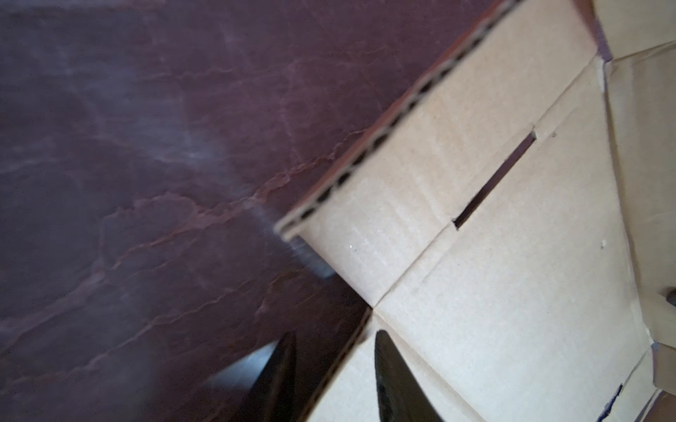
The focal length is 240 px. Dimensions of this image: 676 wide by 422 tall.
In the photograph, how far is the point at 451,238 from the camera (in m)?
0.118

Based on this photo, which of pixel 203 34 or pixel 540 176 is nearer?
pixel 203 34

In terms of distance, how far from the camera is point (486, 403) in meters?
0.147

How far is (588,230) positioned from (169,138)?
24.8 centimetres

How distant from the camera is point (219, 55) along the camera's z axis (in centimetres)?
9.0

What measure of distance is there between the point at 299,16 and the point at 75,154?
0.308ft

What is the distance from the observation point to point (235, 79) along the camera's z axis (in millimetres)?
92

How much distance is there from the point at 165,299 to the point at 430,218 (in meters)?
0.112

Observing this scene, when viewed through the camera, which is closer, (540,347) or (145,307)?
(145,307)

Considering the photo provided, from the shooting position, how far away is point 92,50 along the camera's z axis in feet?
0.246

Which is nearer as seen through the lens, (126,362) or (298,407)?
(126,362)

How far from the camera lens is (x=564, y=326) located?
172 mm

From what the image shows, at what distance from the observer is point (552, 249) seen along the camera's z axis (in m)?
0.150

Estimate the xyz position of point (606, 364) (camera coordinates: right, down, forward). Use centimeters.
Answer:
(24.3, 13.1, 21.3)

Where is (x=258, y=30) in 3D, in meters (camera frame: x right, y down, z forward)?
(-0.031, -0.067, 0.095)

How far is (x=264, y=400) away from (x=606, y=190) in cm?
23.8

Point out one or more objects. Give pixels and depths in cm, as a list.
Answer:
- cardboard (494, 273): 13.3 cm

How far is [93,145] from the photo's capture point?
7.6cm
